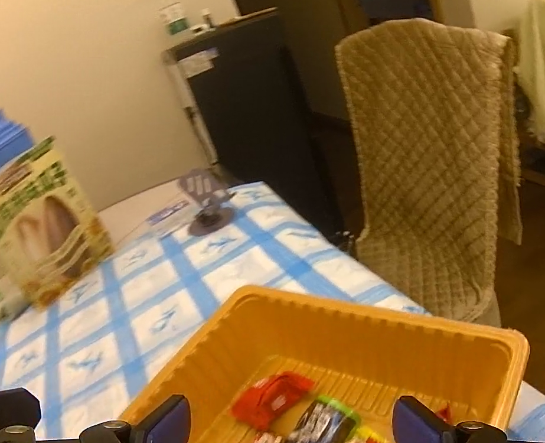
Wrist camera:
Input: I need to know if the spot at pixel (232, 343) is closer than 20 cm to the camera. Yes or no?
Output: no
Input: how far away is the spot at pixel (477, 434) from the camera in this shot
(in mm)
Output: Roughly 79 mm from the viewpoint.
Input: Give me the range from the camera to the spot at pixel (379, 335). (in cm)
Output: Somewhere near 33.4 cm.
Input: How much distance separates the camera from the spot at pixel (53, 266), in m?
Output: The spot at pixel (53, 266) sits about 0.708 m away.
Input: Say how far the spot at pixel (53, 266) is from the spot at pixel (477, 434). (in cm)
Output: Roughly 76.1 cm.
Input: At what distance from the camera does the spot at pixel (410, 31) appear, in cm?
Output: The spot at pixel (410, 31) sits about 77.8 cm away.
